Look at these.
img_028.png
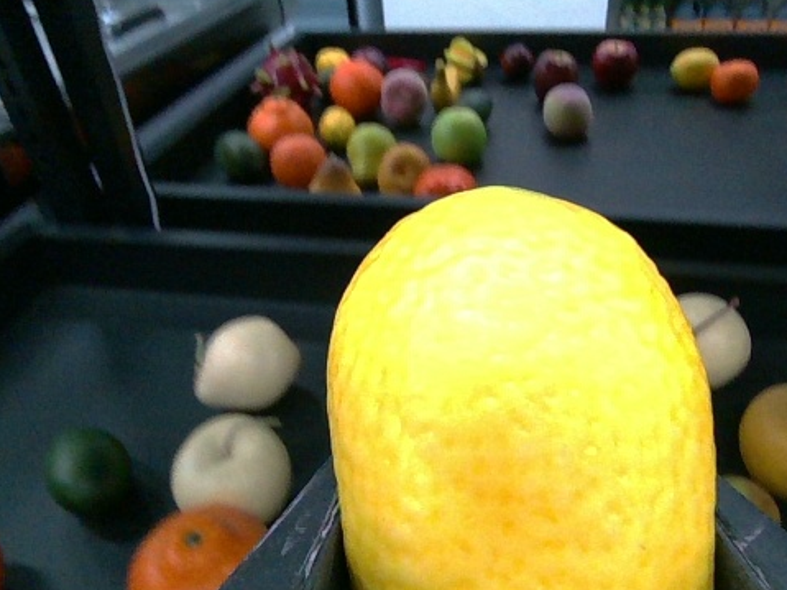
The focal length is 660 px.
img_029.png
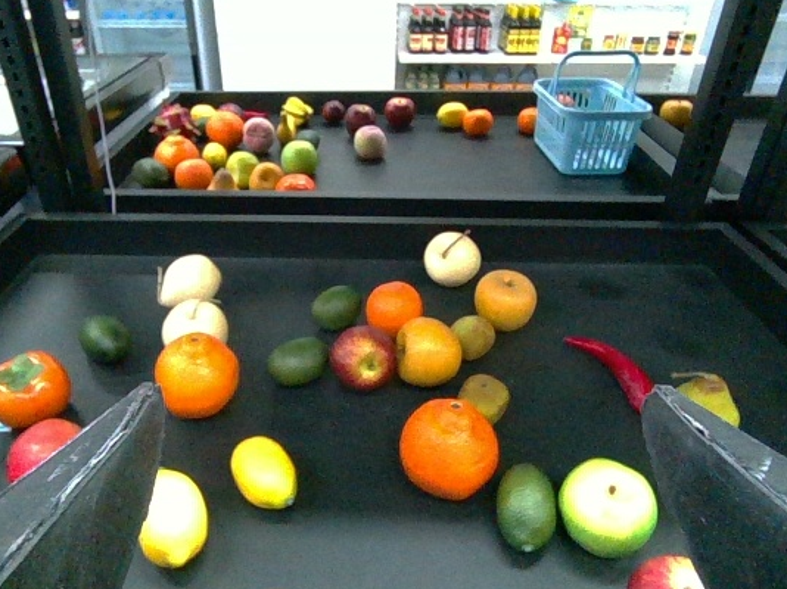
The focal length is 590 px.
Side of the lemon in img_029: left.
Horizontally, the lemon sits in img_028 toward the right.
